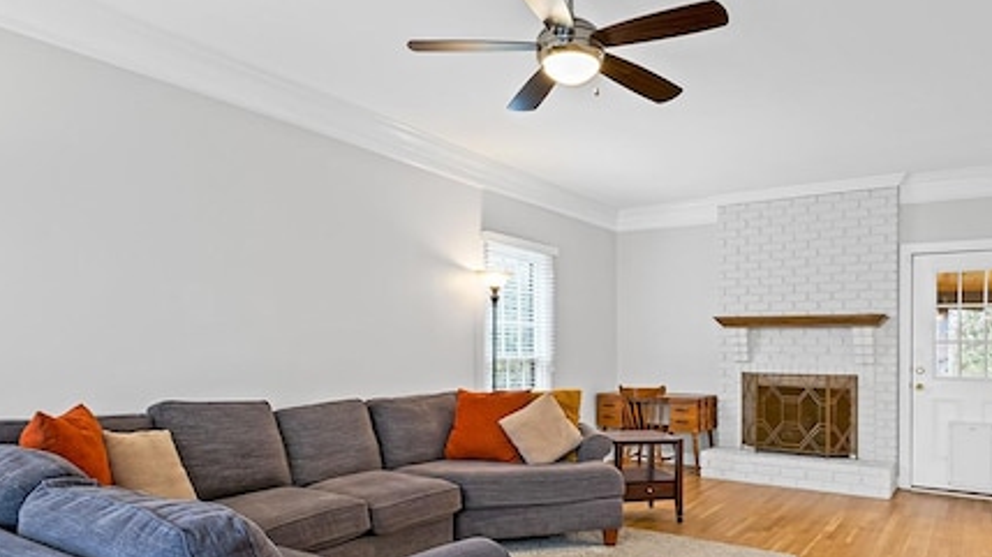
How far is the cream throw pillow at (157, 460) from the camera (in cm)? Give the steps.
Edge pixels: (104, 431), (197, 499)
Physical span ≈ 47.4 cm
Apparent span = √((197 − 104)² + (499 − 431)²) = 115 px
Focal length ≈ 690 px
Depth = focal length × physical span / apparent span = 690 × 47.4 / 115 = 284.4 cm
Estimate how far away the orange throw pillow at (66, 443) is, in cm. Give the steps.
Edge pixels: (19, 435), (113, 480)
Physical span ≈ 38.5 cm
Apparent span = √((113 − 19)² + (480 − 435)²) = 104 px
Depth = focal length × physical span / apparent span = 690 × 38.5 / 104 = 255.4 cm
